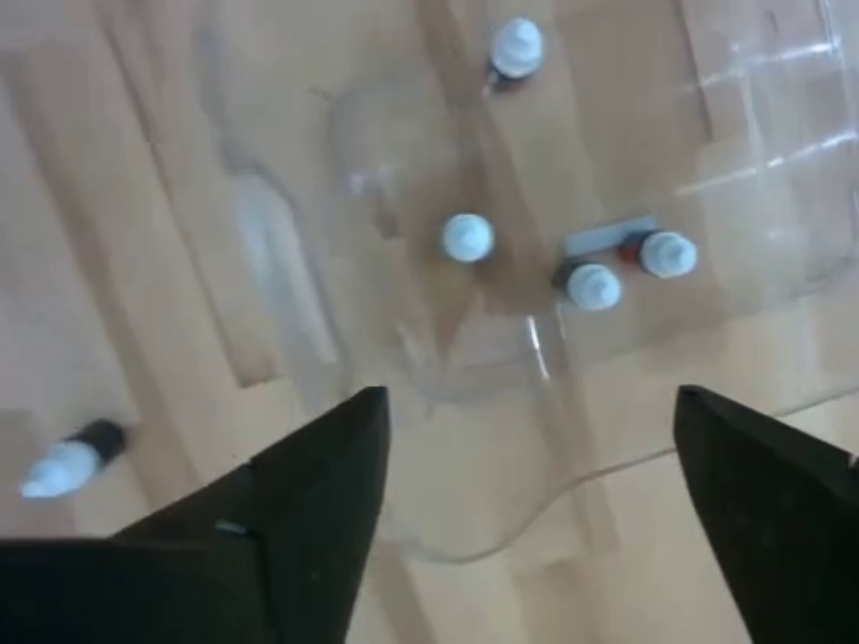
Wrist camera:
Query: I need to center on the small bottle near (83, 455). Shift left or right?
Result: Left.
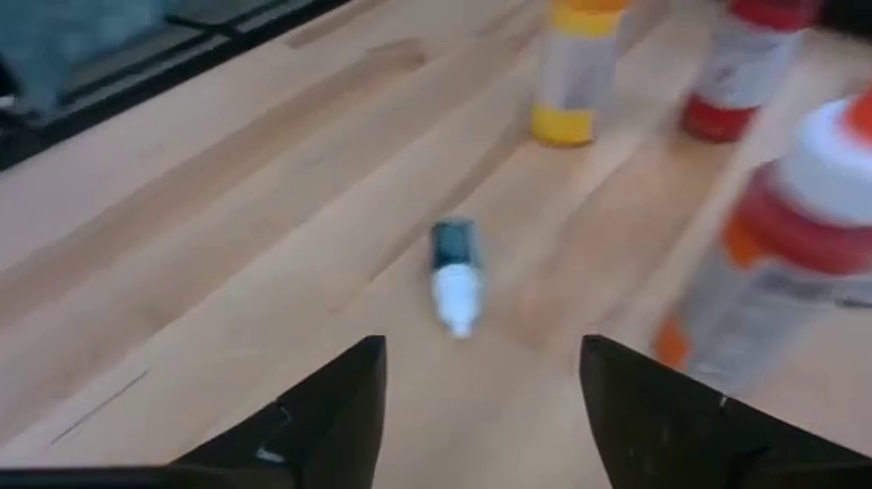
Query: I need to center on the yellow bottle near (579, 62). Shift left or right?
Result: Right.
